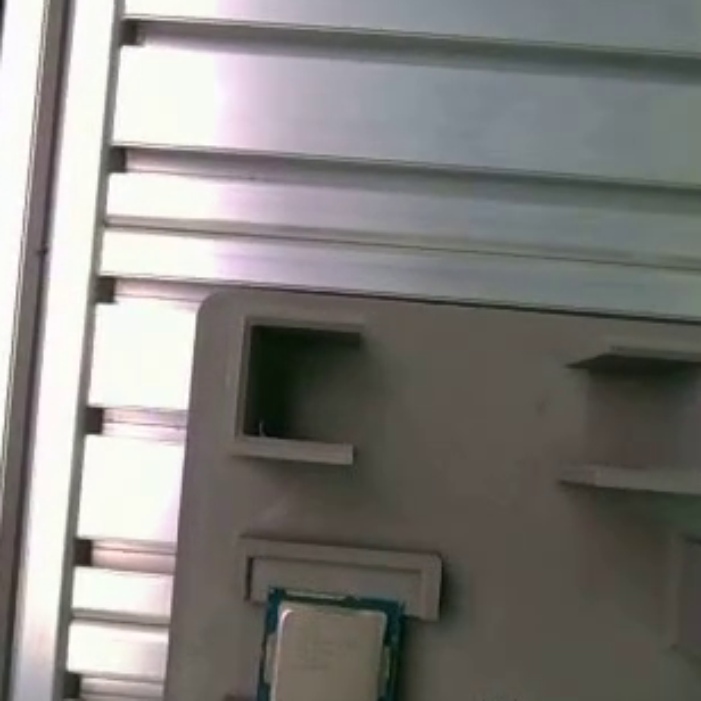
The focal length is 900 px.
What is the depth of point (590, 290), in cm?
27.0
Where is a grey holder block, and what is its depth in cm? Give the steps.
Position in the image: (340, 570)
Edge pixels: (244, 570), (439, 588)
Span in pixels = √((439 - 244)² + (588 - 570)²) = 196 px
Actual span ≈ 5.5 cm
Depth = focal length × actual span / span in pixels = 900 × 5.5 / 196 = 25.3 cm
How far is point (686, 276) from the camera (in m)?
0.27
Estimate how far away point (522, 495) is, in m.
0.26
